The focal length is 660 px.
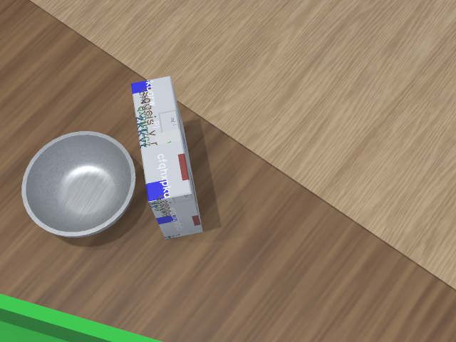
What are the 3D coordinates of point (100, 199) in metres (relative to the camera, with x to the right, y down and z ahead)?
(-0.093, 0.020, 0.479)

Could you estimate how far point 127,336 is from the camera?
1.197 ft

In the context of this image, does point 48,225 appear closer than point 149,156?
No

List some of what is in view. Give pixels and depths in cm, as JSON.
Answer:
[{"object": "bowl", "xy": [78, 184], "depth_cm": 48.5}]

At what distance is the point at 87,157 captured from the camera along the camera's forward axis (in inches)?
19.24

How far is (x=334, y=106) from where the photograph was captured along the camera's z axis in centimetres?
122.8

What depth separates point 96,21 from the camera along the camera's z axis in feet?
4.42

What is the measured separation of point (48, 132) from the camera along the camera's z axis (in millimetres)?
509

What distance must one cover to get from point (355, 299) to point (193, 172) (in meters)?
0.15

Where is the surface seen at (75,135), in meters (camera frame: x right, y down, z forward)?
(-0.110, -0.025, 0.476)

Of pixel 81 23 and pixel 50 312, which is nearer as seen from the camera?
pixel 50 312

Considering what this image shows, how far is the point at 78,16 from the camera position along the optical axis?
135.4cm

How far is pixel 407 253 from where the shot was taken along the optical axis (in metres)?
1.10

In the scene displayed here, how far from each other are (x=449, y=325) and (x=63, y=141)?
0.29 metres

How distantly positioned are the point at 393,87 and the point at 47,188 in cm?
89.4

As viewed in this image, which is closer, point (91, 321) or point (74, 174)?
point (91, 321)

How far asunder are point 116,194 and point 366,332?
199 millimetres

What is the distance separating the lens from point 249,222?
1.536 ft
